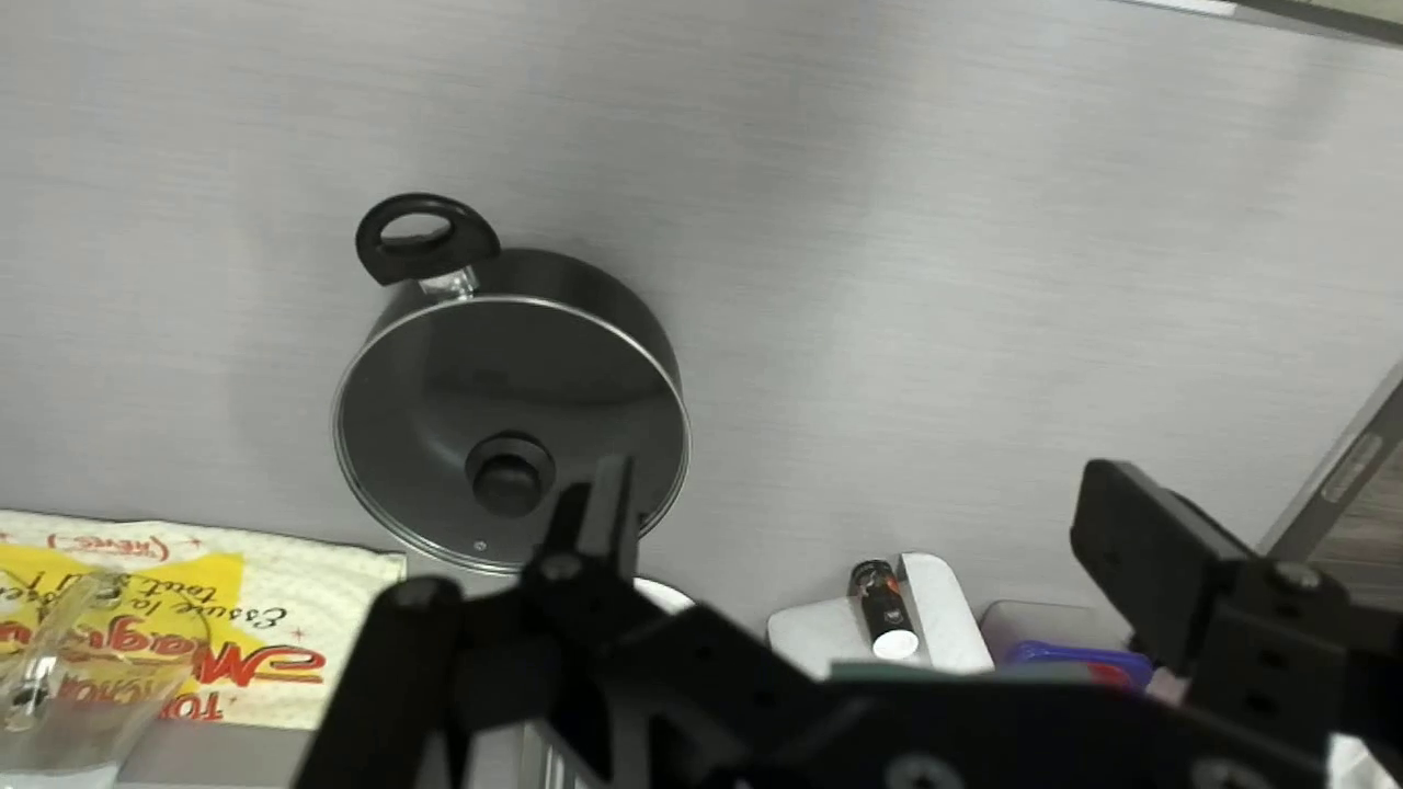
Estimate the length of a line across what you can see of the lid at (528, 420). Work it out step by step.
True span ≈ 24.4 cm
Edges: (346, 475), (670, 379)
Apparent span = √((670 − 346)² + (475 − 379)²) = 338 px
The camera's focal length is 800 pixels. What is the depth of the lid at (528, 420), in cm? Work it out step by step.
Distance = focal length × true span / apparent span = 800 × 24.4 / 338 = 57.8 cm
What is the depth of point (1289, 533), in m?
0.809
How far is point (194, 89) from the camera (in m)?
0.526
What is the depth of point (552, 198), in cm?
57.9
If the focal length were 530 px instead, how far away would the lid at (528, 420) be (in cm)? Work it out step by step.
Distance = focal length × true span / apparent span = 530 × 24.4 / 338 = 38.3 cm
